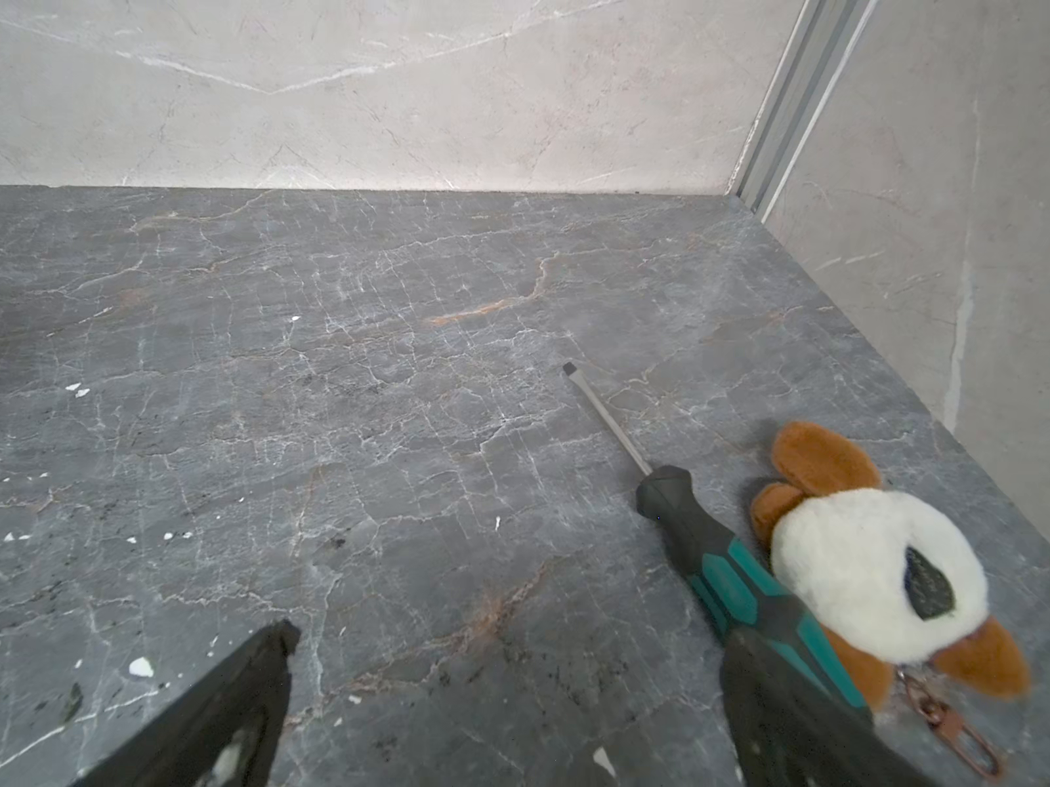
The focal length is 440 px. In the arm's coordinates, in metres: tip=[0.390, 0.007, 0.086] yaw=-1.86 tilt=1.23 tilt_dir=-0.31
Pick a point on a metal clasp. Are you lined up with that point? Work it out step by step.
Metal clasp: at (944, 719)
Going straight down, the gripper lands at: (505, 719)
Offset right in the picture ≈ 0.161 m
Offset up in the picture ≈ 0.003 m
Picture right, in the arm's axes = (cos(yaw), sin(yaw)) = (cos(-1.86), sin(-1.86)) = (-0.285, -0.958)
Picture up, in the arm's axes = (-sin(yaw), cos(yaw)) = (0.958, -0.285)
Move = offset right × picture right + offset up × picture up = 0.161 × (-0.285, -0.958) + 0.003 × (0.958, -0.285) = (-0.043, -0.155) m
New position = tip + move = (0.390, 0.007) + (-0.043, -0.155) = (0.347, -0.148) m
Length of the move = √((-0.043)² + (-0.155)²) = 0.161 m
Lined up (within 0.02 m)? 0.161 ≥ 0.02, so no
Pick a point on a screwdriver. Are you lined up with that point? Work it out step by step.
Screwdriver: at (742, 597)
Going straight down, the gripper lands at: (505, 719)
Offset right in the picture ≈ 0.084 m
Offset up in the picture ≈ 0.032 m
Picture right, in the arm's axes = (cos(yaw), sin(yaw)) = (cos(-1.86), sin(-1.86)) = (-0.285, -0.958)
Picture up, in the arm's axes = (-sin(yaw), cos(yaw)) = (0.958, -0.285)
Move = offset right × picture right + offset up × picture up = 0.084 × (-0.285, -0.958) + 0.032 × (0.958, -0.285) = (0.007, -0.090) m
New position = tip + move = (0.390, 0.007) + (0.007, -0.090) = (0.397, -0.083) m
Length of the move = √(0.007² + (-0.090)²) = 0.090 m
Lined up (within 0.02 m)? 0.090 ≥ 0.02, so no
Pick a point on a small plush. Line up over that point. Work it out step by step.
Small plush: at (882, 569)
Going straight down, the gripper lands at: (505, 719)
Offset right in the picture ≈ 0.134 m
Offset up in the picture ≈ 0.039 m
Picture right, in the arm's axes = (cos(yaw), sin(yaw)) = (cos(-1.86), sin(-1.86)) = (-0.285, -0.958)
Picture up, in the arm's axes = (-sin(yaw), cos(yaw)) = (0.958, -0.285)
Move = offset right × picture right + offset up × picture up = 0.134 × (-0.285, -0.958) + 0.039 × (0.958, -0.285) = (-0.001, -0.139) m
New position = tip + move = (0.390, 0.007) + (-0.001, -0.139) = (0.389, -0.132) m
Length of the move = √((-0.001)² + (-0.139)²) = 0.139 m
Lined up to begin with (within 0.02 m)? 0.139 ≥ 0.02, so no
